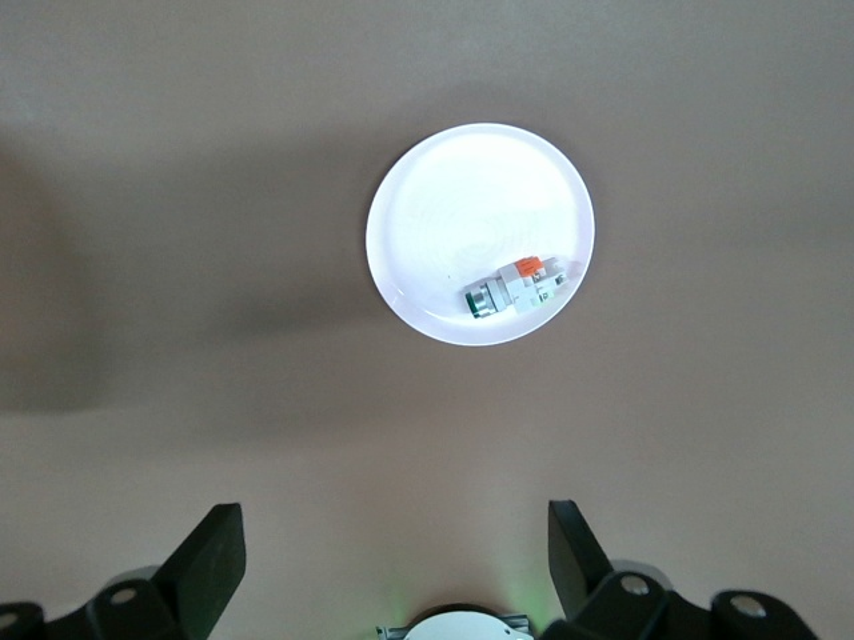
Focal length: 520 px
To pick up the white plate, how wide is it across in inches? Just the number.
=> 7.3
